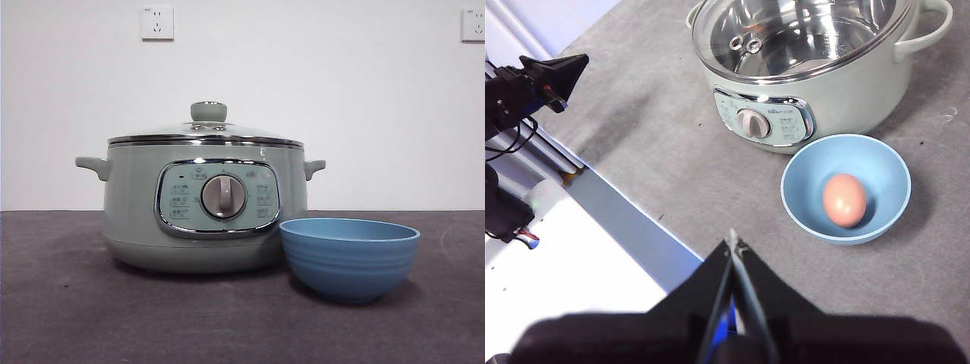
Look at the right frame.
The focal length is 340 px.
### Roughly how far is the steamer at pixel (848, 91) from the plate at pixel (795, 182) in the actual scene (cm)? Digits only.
10.6

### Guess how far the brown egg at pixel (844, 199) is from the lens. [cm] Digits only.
34.3

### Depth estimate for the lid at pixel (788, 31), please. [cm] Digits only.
47.1

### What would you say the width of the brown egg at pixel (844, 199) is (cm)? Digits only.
4.3

